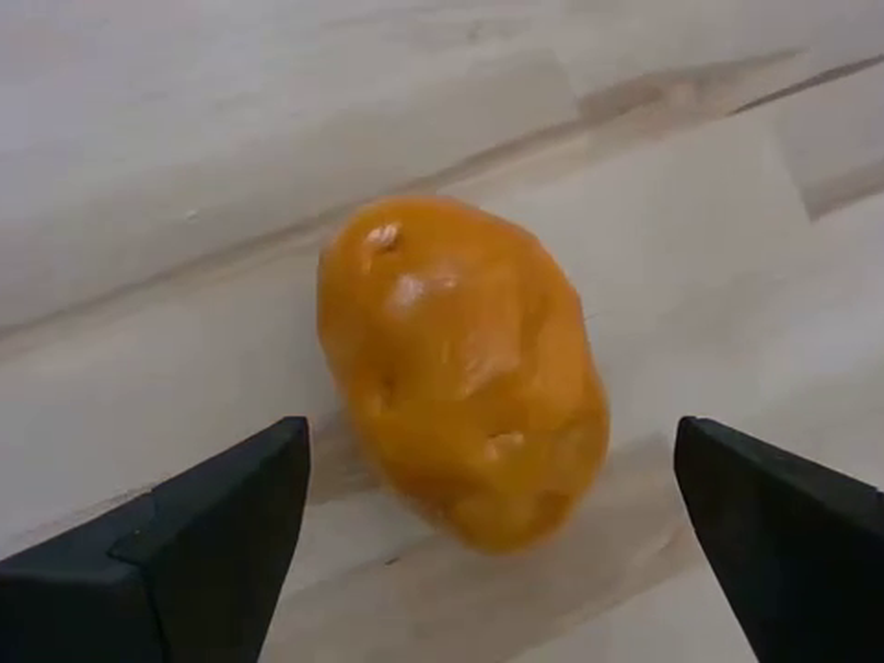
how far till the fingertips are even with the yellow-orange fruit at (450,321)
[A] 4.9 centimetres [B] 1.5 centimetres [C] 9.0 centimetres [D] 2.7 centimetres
D
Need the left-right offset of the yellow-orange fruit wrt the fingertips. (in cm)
0.8 centimetres left
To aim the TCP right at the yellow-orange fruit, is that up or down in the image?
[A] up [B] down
A
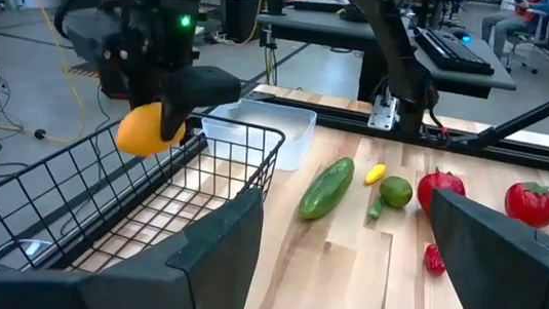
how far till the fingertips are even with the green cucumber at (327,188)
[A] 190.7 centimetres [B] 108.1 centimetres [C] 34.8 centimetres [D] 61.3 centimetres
C
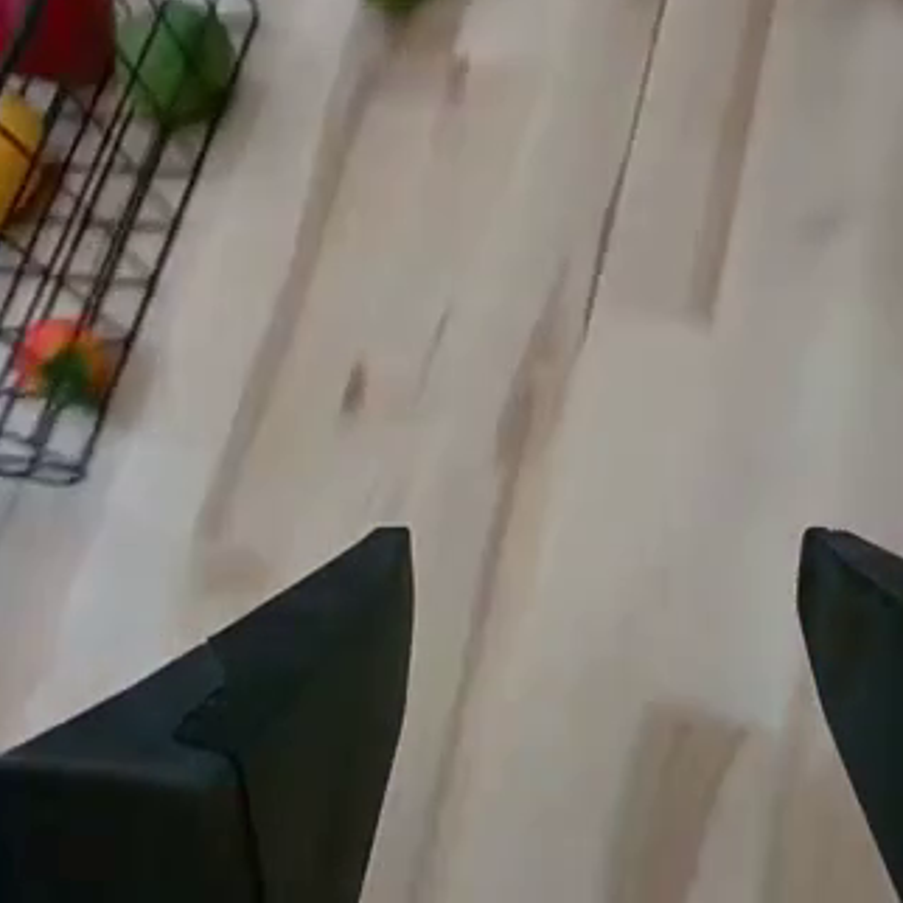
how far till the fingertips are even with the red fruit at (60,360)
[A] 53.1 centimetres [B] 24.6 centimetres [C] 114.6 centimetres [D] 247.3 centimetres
B
